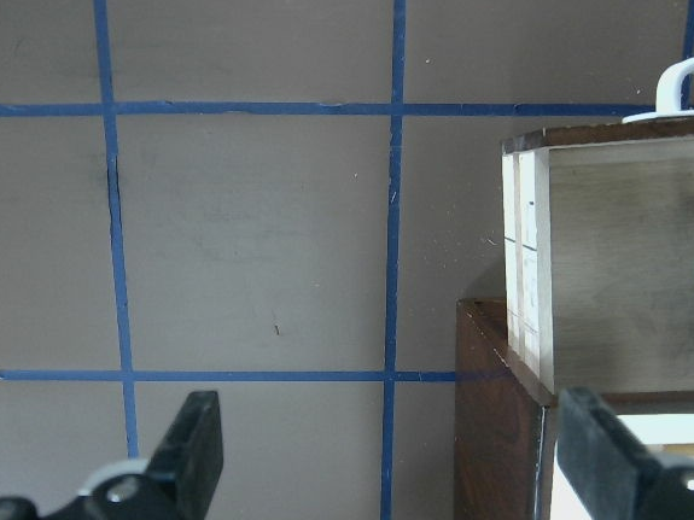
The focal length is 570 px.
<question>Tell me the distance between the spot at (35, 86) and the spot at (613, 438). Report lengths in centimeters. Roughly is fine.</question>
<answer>50 cm</answer>
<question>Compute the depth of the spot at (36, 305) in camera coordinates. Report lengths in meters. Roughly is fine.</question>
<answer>0.50 m</answer>
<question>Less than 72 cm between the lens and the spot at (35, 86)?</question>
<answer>Yes</answer>
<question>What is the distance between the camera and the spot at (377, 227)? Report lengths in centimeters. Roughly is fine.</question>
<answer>49 cm</answer>
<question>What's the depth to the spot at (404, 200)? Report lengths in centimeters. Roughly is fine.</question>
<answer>48 cm</answer>
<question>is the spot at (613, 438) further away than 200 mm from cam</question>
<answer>No</answer>
